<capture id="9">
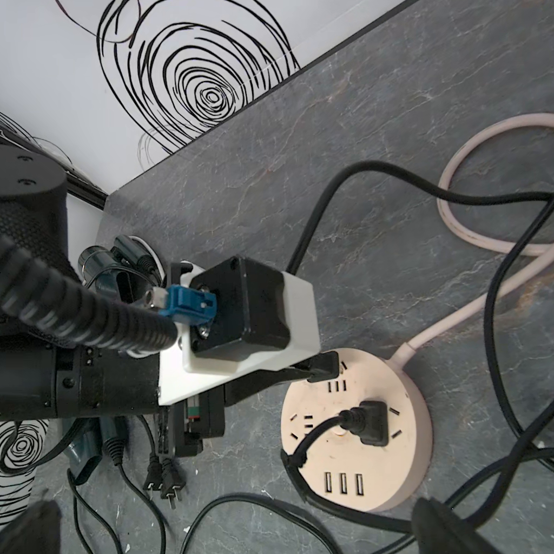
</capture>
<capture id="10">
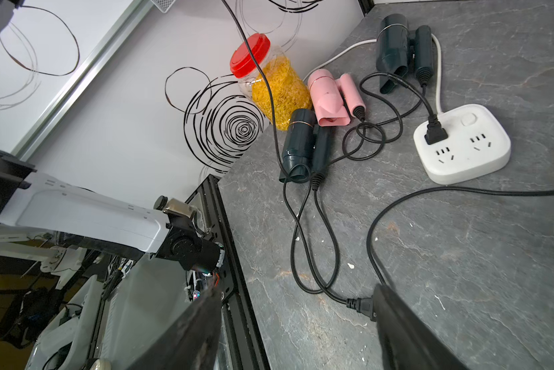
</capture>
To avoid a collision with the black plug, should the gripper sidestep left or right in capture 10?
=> Left
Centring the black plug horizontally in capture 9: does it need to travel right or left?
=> Right
